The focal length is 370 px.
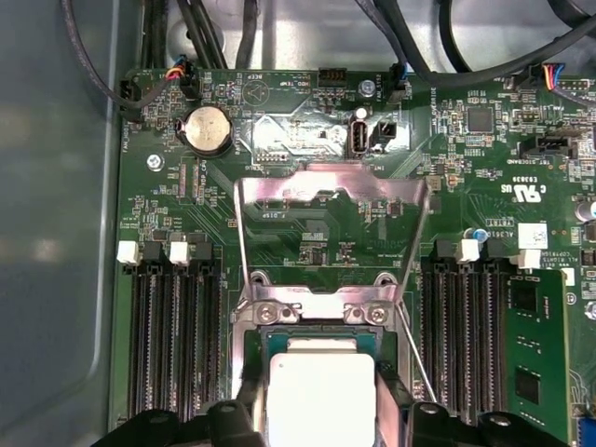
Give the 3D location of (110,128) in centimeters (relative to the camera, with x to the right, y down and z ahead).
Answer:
(-8.0, -4.3, 15.9)

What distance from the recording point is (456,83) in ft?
0.518

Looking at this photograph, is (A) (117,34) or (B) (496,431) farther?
(A) (117,34)

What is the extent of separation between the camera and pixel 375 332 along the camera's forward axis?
0.154m

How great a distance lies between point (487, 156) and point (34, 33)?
178 millimetres

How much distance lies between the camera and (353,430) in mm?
143

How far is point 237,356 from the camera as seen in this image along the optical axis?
15.5cm

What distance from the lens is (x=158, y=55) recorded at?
18.2 cm

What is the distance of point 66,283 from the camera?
0.432 feet

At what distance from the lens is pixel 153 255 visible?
143mm

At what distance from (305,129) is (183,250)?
0.075 meters

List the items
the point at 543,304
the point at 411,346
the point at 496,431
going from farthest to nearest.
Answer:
the point at 411,346
the point at 543,304
the point at 496,431

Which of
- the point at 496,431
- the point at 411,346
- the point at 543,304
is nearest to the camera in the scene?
the point at 496,431

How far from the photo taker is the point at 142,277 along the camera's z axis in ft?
0.511

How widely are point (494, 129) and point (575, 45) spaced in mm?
68

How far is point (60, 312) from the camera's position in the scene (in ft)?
0.421

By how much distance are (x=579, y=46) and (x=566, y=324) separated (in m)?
0.143

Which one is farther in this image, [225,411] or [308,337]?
[308,337]

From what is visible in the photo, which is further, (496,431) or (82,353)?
(82,353)

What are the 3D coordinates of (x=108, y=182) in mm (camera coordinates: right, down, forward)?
(-81, -19, 158)

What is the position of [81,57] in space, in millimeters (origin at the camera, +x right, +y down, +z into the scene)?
(-76, -60, 130)

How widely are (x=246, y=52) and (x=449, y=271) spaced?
14.1 cm

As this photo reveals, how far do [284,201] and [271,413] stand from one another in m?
0.086
